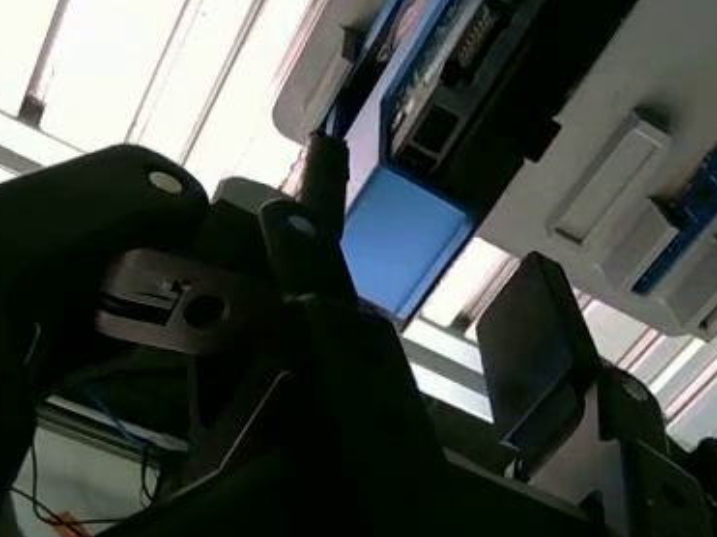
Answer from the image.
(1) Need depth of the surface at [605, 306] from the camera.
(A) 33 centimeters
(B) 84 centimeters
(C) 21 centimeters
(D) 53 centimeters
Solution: A
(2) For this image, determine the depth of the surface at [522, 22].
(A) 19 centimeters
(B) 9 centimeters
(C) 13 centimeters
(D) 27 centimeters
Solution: C
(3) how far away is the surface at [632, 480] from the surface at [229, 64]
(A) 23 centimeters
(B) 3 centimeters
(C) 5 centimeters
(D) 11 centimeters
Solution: A
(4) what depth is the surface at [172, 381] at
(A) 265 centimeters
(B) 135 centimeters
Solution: B
